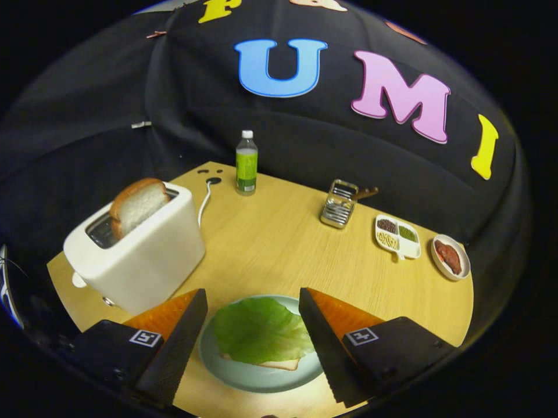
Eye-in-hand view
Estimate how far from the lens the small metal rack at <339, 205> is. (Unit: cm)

about 48.9 cm

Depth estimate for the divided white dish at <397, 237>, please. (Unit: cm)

about 46.1 cm

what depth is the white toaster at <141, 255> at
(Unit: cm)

about 18.1 cm

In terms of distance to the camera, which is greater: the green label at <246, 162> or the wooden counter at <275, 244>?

the green label

